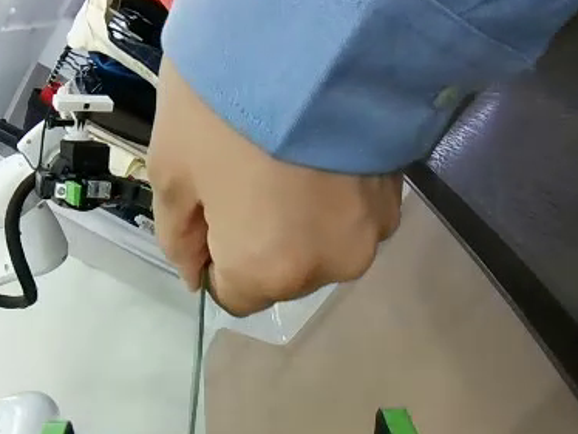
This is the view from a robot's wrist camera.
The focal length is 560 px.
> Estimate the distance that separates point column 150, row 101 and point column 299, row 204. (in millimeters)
approx 1692 mm
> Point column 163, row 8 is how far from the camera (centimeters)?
162.3 cm.
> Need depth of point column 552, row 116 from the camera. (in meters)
Maybe 0.373 m.
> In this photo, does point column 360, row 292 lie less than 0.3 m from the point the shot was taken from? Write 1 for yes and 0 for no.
0
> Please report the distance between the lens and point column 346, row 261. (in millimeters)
Looks like 190 mm.
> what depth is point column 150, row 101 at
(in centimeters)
I'd say 176.0 cm.
